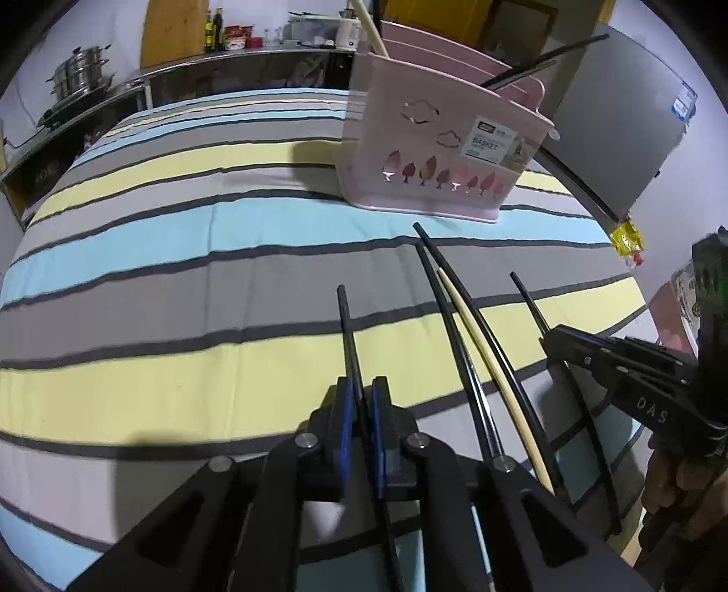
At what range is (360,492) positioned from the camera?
3.93 inches

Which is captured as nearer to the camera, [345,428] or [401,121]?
[345,428]

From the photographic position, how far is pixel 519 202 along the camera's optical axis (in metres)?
0.26

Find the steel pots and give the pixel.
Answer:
(82, 70)

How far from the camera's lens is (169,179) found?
6.80 inches

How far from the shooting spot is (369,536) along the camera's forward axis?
9.0cm

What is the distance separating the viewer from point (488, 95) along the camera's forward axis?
12.0 cm

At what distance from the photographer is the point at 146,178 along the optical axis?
170 mm

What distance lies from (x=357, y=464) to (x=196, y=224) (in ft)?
0.55

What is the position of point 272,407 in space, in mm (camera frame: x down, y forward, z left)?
(40, 112, 37)

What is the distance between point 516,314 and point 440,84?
0.508ft

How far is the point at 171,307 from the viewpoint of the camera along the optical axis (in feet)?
0.40

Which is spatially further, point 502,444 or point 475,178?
point 475,178

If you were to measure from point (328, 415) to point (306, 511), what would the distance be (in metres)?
0.04

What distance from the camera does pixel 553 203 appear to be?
0.28m

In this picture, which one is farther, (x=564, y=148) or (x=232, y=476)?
(x=564, y=148)

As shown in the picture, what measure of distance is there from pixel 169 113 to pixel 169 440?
0.46 metres

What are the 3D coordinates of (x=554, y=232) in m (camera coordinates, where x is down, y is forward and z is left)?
(-0.087, 0.241, -0.210)
